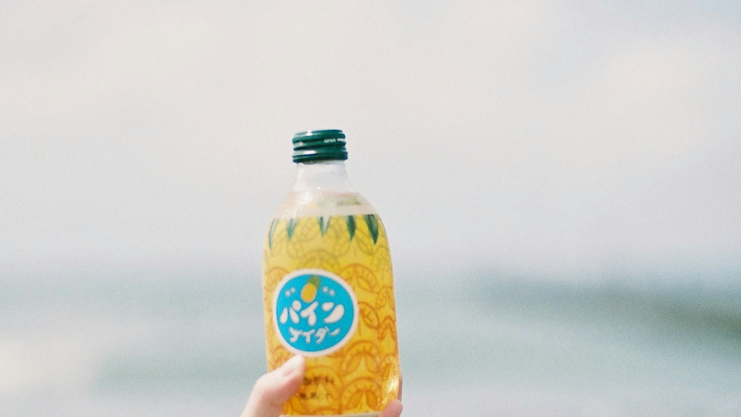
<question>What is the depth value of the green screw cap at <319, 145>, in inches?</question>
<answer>29.1 inches</answer>
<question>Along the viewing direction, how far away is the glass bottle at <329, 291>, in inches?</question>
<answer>28.4 inches</answer>
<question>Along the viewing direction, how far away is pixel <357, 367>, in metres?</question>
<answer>0.726 metres</answer>
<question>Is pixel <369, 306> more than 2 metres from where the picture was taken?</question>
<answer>nope</answer>
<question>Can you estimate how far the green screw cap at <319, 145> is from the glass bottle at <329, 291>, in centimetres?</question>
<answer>8.1 centimetres</answer>
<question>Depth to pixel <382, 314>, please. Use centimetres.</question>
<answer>73.7 centimetres</answer>
